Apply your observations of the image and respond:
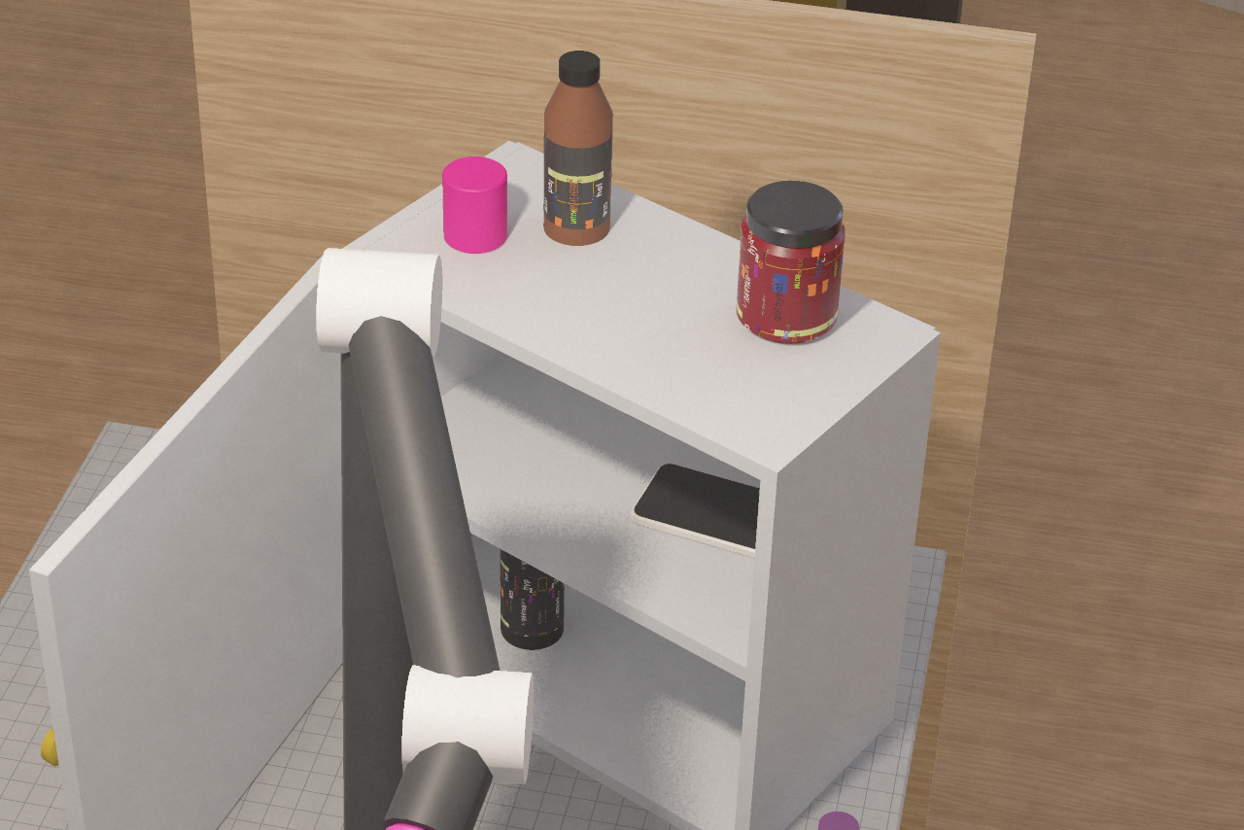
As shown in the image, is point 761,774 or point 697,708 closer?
point 761,774

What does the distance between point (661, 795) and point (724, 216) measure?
0.69 meters

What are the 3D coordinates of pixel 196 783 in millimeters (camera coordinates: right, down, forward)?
(-319, 276, 1972)

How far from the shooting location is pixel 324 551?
2079mm

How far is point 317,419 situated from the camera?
199.9cm

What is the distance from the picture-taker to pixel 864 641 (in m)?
2.02

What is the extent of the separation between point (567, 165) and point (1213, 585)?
183.7cm

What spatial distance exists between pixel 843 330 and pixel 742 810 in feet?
1.23

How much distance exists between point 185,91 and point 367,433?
9.967 ft

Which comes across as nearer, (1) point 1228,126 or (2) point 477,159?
(2) point 477,159

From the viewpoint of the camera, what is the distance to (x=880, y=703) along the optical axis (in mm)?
2105

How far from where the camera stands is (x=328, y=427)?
202.2 centimetres

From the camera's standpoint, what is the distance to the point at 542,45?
2460 millimetres

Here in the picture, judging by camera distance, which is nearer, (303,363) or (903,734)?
(303,363)

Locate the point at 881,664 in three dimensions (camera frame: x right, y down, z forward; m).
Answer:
(0.205, 0.196, 2.074)

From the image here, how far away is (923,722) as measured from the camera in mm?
2884

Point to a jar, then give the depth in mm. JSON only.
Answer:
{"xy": [790, 261], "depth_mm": 1837}

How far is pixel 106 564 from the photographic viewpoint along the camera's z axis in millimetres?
1745

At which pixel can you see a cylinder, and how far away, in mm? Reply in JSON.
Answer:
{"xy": [474, 204], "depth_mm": 1939}
